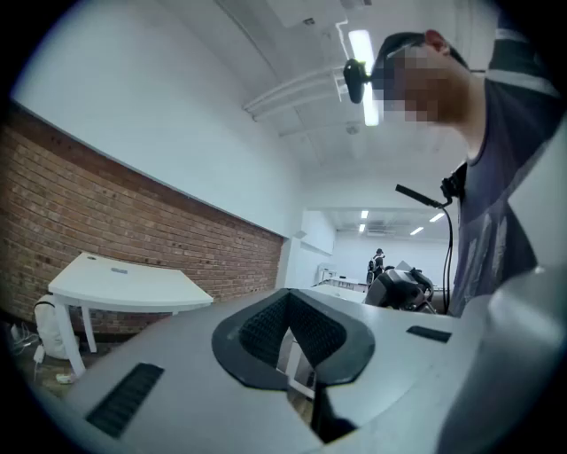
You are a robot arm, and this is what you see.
Find the depth of pixel (179, 241). Measure in feet.
Answer:
3.4 feet
Find the depth of pixel (315, 282). Measure in feet.
Answer:
14.3 feet
Find the depth of pixel (199, 132). Measure in feet.
Answer:
3.2 feet
Find the depth of pixel (172, 143). Measure in feet.
Answer:
2.6 feet
Find the depth of pixel (217, 213). Measure in feet.
Answer:
4.5 feet
Find the depth of pixel (343, 113). Measure in feet.
Answer:
4.9 feet
Please tell me the depth of pixel (308, 183) as seen from the camera. Measure in feet.
Answer:
9.0 feet
distance pixel (308, 183) and pixel (172, 143)
Measure in feet.
Answer:
8.0 feet
